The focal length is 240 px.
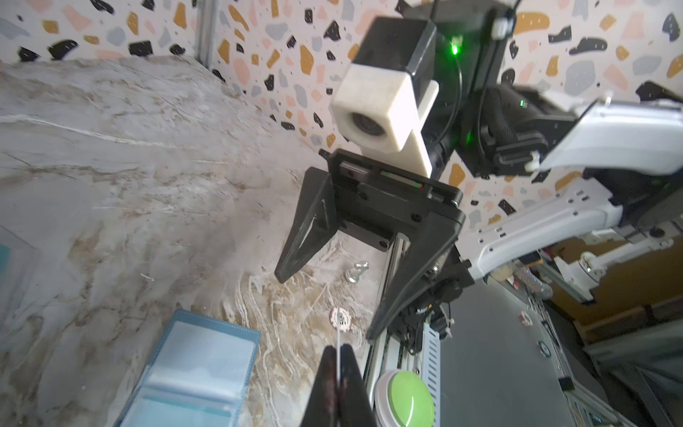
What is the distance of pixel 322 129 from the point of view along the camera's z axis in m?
0.716

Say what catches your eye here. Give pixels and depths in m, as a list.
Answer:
- holder (199,369): 0.262 m

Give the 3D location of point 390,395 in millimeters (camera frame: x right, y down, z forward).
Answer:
(74, 221, 333)

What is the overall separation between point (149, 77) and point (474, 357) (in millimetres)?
880

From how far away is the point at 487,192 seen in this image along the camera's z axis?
0.665 meters

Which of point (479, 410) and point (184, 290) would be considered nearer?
point (184, 290)

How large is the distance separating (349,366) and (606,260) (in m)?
1.398

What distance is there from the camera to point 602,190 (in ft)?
1.049

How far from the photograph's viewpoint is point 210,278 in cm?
33.3

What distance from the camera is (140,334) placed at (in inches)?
10.35

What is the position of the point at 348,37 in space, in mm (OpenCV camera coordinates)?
(26, -421, 582)

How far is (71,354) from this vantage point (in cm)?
22.9

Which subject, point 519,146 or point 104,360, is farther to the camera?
point 104,360

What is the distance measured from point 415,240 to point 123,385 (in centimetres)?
30.4

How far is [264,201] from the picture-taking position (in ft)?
1.530

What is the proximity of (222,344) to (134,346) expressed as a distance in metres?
0.085

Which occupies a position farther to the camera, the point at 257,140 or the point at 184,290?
the point at 257,140

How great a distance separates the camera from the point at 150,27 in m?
0.547
